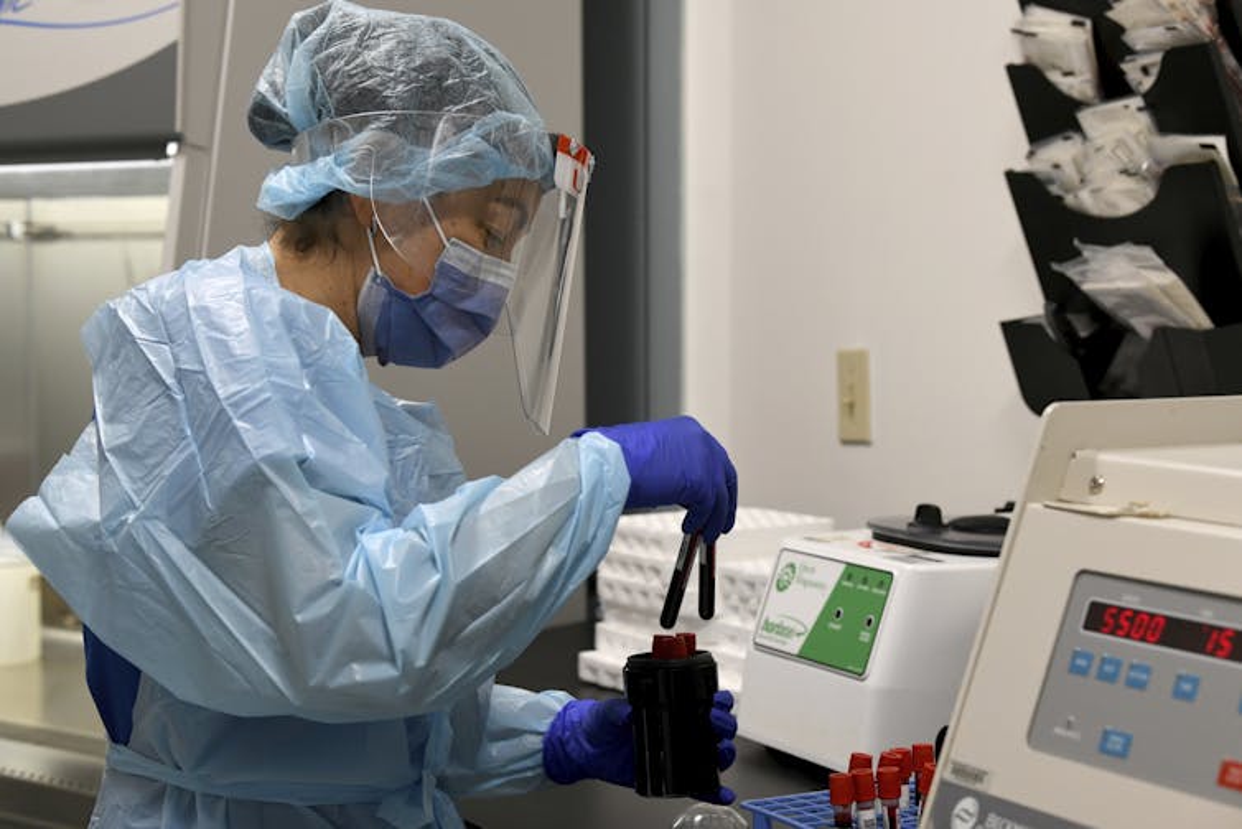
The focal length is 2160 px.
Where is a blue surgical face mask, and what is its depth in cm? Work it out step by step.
Location: (435, 307)
Endpoints: (363, 338), (514, 269)
Span in pixels = √((514 - 363)² + (338 - 269)²) = 166 px
Actual span ≈ 12.5 cm
Depth = focal length · actual span / span in pixels = 2160 · 12.5 / 166 = 162.7 cm
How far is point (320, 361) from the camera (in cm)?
149.3
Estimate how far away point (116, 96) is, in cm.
195.2
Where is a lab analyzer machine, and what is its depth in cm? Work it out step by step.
Location: (867, 636)
Endpoints: (761, 742), (1002, 521)
Span in pixels = √((1002 - 761)² + (742 - 521)²) = 327 px
Actual span ≈ 25.6 cm
Depth = focal length · actual span / span in pixels = 2160 · 25.6 / 327 = 169.1 cm
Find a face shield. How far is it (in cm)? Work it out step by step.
Location: (475, 218)
Endpoints: (379, 116), (567, 317)
Span in pixels = √((567 - 379)² + (317 - 116)²) = 275 px
Actual span ≈ 20.6 cm
Depth = focal length · actual span / span in pixels = 2160 · 20.6 / 275 = 161.8 cm
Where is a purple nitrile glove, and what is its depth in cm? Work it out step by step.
Location: (613, 742)
Endpoints: (544, 744), (732, 739)
Span in pixels = √((732 - 544)² + (744 - 739)²) = 188 px
Actual span ≈ 14.8 cm
Depth = focal length · actual span / span in pixels = 2160 · 14.8 / 188 = 170.0 cm
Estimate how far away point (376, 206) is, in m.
1.582
